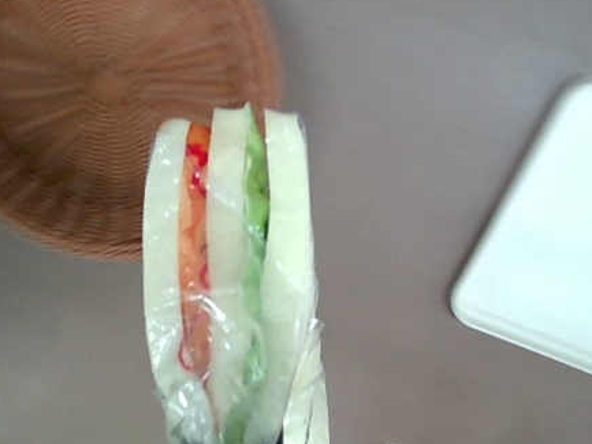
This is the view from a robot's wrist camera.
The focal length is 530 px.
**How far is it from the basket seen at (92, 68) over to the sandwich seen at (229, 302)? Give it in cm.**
39.7 centimeters.

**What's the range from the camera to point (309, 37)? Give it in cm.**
46.5 centimeters.

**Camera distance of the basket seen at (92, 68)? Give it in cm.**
46.1 centimeters.

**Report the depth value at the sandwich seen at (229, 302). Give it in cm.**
13.1 centimeters.

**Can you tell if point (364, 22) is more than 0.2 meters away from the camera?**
Yep.

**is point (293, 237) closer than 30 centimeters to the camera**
Yep.

